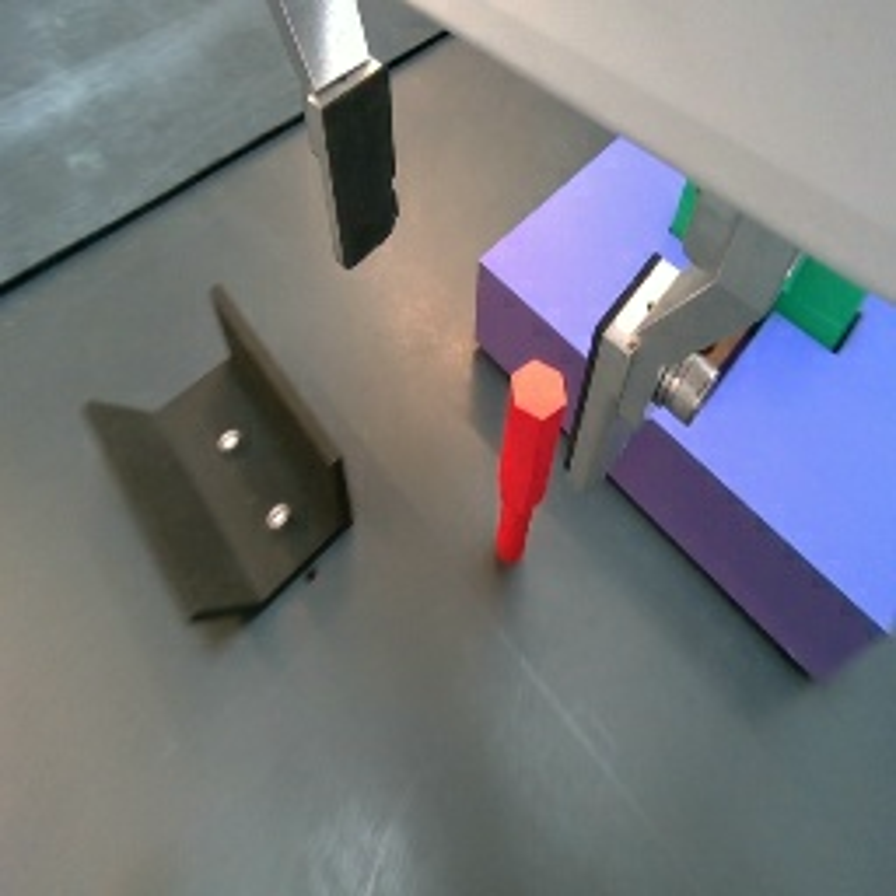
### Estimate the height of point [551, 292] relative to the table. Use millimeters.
around 54 mm

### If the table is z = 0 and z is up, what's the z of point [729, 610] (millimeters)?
around 0 mm

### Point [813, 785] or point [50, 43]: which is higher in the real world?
point [50, 43]

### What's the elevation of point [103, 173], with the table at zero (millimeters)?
around 22 mm

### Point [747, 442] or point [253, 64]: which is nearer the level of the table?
point [253, 64]

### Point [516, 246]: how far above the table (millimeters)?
around 54 mm

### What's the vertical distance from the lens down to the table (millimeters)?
around 262 mm

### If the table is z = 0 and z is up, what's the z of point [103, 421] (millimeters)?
around 35 mm

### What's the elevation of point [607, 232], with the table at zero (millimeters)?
around 53 mm

